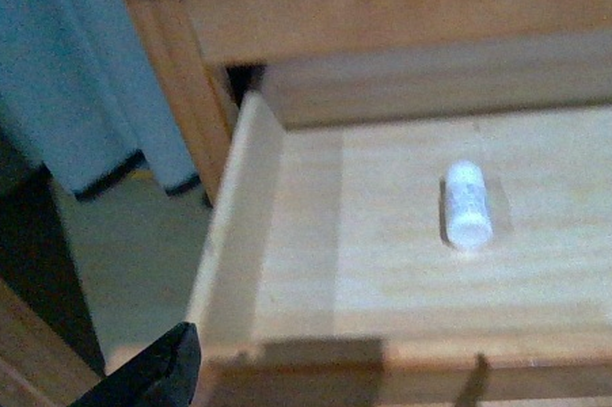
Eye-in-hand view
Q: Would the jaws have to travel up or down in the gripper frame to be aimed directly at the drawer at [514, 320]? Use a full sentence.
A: To aim directly at the drawer at [514, 320], the end effector must shift, in its own frame, down.
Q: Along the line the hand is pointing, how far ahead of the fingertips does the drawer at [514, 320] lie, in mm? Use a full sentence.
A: Depth-wise, along the approach, the drawer at [514, 320] lies in front of the fingers by 179 mm.
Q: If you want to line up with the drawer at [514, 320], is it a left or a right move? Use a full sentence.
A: Relative to the gripper, the drawer at [514, 320] is on the right.
